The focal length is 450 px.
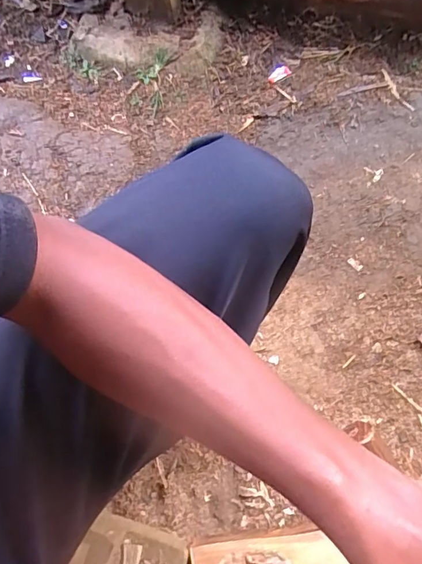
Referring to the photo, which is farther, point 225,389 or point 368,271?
point 368,271

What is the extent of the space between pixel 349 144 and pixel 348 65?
180mm

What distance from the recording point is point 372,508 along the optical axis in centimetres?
21.1

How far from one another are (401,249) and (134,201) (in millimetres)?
530

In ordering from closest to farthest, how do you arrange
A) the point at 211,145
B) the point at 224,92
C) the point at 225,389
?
the point at 225,389
the point at 211,145
the point at 224,92

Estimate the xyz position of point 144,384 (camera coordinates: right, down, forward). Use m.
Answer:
(-0.034, 0.053, 0.238)

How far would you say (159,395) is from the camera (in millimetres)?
239

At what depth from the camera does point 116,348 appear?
0.236 metres

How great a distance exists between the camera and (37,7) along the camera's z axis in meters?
0.962

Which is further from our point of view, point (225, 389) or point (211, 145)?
point (211, 145)

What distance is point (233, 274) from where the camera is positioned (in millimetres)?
296

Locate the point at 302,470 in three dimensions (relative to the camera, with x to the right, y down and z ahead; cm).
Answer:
(4.4, 8.8, 21.5)

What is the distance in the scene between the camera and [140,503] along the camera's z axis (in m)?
0.590

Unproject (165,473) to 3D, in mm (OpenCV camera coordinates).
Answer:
(-58, 247, 598)

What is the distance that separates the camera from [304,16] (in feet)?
2.999

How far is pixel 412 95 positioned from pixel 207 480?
0.778 meters

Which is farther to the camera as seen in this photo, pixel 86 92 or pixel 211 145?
pixel 86 92

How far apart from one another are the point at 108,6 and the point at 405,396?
0.917 m

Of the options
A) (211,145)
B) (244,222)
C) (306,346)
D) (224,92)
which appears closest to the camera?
(244,222)

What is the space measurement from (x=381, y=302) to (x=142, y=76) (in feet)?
2.025

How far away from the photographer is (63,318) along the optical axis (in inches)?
9.57

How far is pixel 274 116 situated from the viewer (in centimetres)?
83.8

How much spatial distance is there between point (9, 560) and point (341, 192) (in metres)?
0.680
